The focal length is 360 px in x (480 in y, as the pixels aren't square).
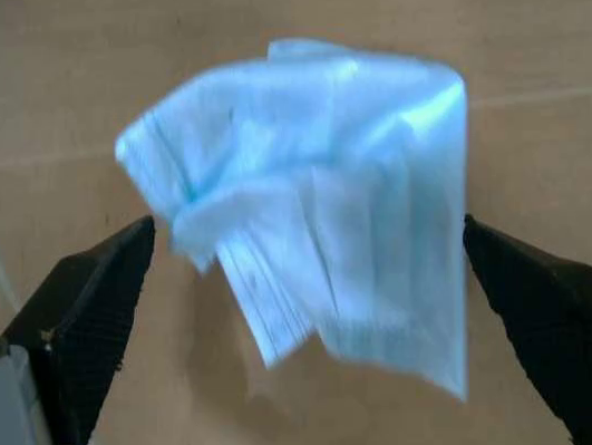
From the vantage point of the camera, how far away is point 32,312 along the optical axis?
0.233 feet

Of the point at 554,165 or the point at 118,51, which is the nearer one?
the point at 554,165

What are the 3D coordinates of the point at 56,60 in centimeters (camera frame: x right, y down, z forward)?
(-13.8, -7.0, 19.6)

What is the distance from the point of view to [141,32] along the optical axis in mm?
194

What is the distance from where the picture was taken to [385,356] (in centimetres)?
13.9

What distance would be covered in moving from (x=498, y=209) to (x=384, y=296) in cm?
5.8

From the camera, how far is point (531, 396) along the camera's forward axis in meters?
0.134

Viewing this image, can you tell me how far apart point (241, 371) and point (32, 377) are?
8.9 centimetres

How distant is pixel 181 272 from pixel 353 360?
7.9 centimetres

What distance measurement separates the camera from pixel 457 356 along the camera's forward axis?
0.450 feet

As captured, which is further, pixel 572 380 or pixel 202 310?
pixel 202 310

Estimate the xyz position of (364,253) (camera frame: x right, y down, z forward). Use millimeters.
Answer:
(24, 9, 134)

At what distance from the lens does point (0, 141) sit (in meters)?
0.186

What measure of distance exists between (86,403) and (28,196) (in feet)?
0.467

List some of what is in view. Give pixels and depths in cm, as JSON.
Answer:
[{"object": "pale blue crumpled tissue", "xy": [322, 221], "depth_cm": 13.1}]

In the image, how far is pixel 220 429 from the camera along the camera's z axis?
140 mm

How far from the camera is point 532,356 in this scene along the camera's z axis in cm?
9.5

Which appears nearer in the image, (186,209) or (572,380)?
(572,380)
